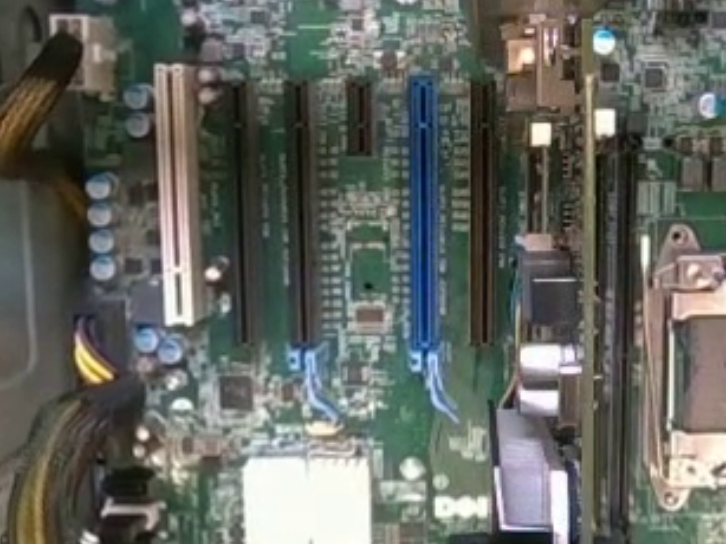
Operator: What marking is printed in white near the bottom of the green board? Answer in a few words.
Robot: White letters, apparently a Dell logo
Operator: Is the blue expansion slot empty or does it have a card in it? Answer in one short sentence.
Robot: The blue expansion slot is empty.
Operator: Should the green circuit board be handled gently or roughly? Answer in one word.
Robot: Gently
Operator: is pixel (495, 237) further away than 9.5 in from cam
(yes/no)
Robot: Yes
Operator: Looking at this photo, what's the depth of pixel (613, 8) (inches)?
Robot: 11.9
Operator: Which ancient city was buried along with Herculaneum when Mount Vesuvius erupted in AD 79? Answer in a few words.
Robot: The Roman city of Pompeii
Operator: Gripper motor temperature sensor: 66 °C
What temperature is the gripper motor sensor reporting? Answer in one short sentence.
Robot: The gripper motor sensor reports 66 °C.
